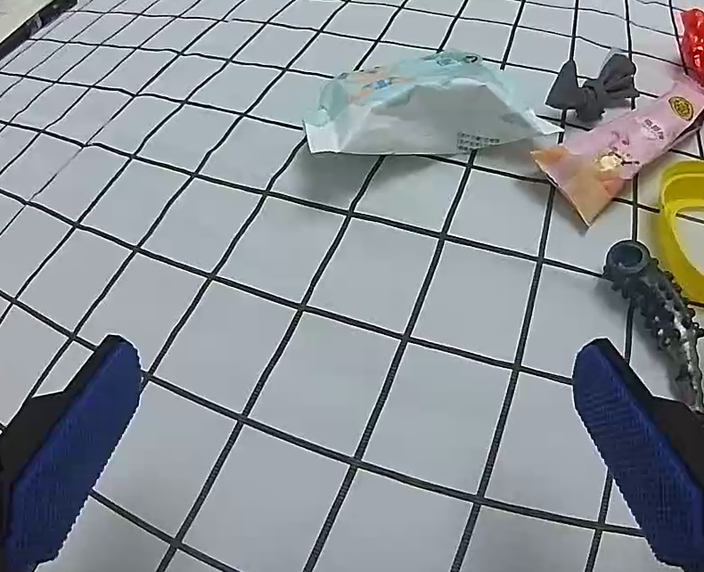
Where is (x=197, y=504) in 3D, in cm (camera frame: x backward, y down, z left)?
(-15.7, 7.0, 4.7)

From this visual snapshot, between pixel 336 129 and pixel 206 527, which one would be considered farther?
pixel 336 129

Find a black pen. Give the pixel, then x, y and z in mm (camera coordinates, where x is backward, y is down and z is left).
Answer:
(18, 38), at (-347, -186, 272)

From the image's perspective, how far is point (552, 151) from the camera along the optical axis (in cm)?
21.7

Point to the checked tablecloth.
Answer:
(269, 306)

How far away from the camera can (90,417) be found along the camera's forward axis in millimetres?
91

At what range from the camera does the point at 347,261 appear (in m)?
0.210

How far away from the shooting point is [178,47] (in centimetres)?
31.6

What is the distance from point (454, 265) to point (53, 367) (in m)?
0.159

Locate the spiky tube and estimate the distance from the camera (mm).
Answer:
(660, 306), 173 mm

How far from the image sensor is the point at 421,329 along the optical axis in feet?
0.624

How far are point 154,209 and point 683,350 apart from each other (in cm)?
22.1

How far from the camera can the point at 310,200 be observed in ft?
0.753

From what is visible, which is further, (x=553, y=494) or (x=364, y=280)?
(x=364, y=280)

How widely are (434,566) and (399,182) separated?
6.12 inches

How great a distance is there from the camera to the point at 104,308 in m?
0.201

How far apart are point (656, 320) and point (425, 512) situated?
10.3 cm

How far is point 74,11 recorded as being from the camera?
0.378 meters

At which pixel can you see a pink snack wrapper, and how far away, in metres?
(625,146), 0.211 metres

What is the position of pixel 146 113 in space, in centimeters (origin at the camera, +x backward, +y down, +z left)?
(-27.4, -9.1, 11.4)

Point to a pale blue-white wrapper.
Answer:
(419, 113)

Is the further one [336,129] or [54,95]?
[54,95]
